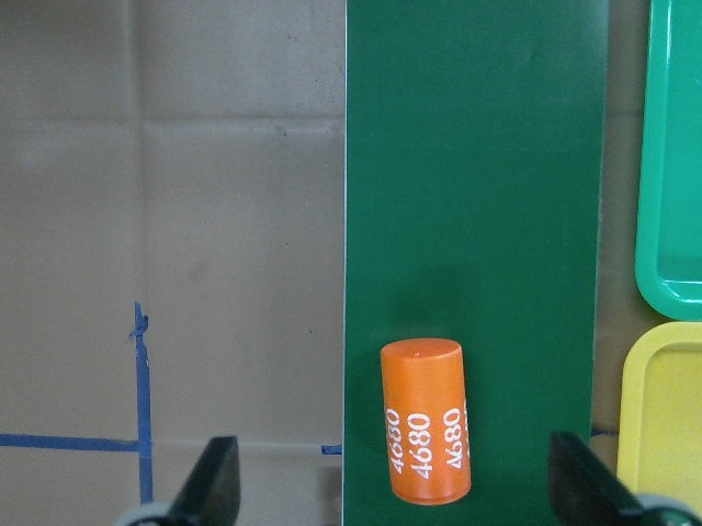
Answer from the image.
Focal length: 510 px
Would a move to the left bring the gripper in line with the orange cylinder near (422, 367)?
no
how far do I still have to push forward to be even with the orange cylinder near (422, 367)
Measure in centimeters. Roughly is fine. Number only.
10
